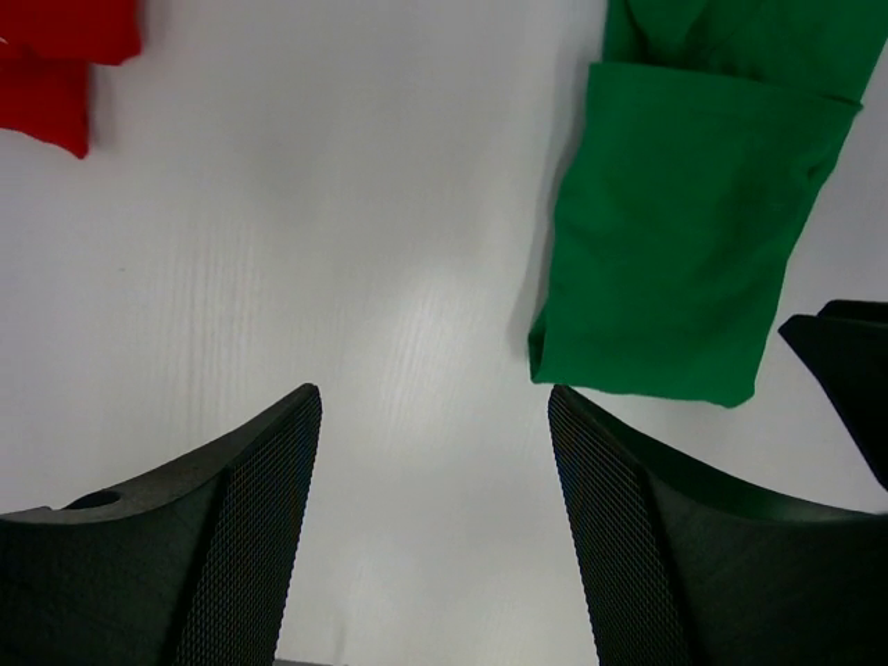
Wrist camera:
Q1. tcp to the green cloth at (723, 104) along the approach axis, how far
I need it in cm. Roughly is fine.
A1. Around 22 cm.

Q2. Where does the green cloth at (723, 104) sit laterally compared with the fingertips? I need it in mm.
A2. 165 mm to the right.

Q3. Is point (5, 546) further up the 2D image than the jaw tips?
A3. No.

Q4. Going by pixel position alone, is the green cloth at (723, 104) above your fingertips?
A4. Yes.

